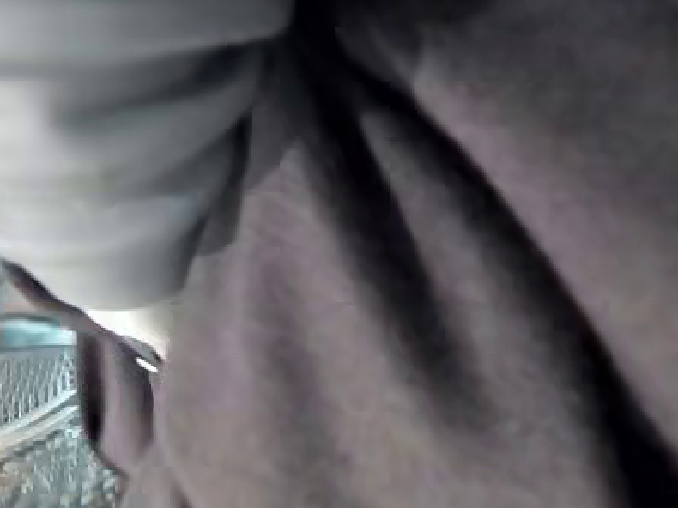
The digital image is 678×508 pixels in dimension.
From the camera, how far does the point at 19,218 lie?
0.228 ft

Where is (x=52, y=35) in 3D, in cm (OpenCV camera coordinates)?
(-2.8, -2.1, 5.7)

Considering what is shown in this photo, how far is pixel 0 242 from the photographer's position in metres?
0.079

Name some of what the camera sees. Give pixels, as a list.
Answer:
- dark cloth (526,380)
- perforated drum (14,447)

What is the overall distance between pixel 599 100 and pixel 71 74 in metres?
0.054

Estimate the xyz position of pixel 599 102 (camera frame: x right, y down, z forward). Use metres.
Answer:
(0.026, -0.015, 0.054)

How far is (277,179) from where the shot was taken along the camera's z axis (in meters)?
0.065

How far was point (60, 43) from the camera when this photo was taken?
0.058 m

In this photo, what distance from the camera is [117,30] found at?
0.057 m

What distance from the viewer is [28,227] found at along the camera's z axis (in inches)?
2.75

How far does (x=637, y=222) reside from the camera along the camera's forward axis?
0.048 metres

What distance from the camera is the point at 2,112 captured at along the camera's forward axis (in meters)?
0.059
